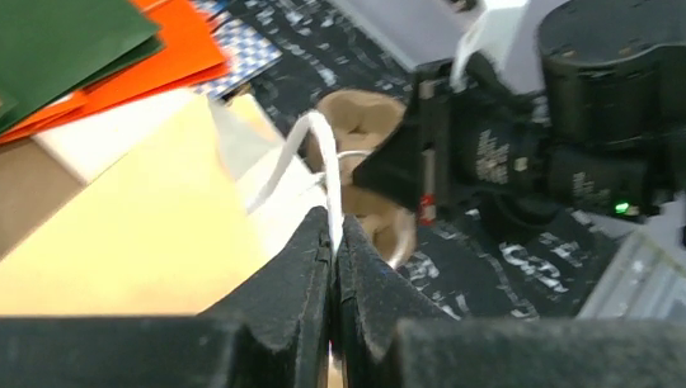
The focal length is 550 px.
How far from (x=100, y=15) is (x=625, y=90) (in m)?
0.528

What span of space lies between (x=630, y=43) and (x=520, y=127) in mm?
91

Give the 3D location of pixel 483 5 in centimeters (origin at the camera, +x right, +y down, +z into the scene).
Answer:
(7.9, -10.7, 30.3)

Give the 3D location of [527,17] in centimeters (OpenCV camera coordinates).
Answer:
(23.0, -22.0, 66.7)

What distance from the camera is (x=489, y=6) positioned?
301mm

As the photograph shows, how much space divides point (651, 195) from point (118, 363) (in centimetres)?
29.5

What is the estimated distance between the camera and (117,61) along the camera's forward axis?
56.2 centimetres

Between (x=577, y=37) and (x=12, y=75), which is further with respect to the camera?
(x=12, y=75)

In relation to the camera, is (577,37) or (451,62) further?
(451,62)

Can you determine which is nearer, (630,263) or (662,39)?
(662,39)

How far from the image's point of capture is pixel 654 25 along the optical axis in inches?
8.78

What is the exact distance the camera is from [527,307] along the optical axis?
2.136 feet

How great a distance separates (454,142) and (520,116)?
40 millimetres

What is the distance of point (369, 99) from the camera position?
62.0 cm

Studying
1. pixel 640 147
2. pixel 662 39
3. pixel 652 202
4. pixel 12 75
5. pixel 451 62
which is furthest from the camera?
pixel 12 75

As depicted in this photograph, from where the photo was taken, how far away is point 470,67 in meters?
0.313

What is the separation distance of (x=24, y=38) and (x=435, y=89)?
45.3 cm

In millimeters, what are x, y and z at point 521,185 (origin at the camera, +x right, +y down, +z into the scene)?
(102, -5, 312)

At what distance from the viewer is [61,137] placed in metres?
0.529

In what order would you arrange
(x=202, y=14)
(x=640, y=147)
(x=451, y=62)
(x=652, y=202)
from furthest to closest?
(x=202, y=14) > (x=451, y=62) > (x=652, y=202) > (x=640, y=147)

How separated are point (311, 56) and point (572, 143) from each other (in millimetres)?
513

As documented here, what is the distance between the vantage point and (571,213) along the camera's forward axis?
2.425 ft

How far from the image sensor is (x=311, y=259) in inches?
4.21
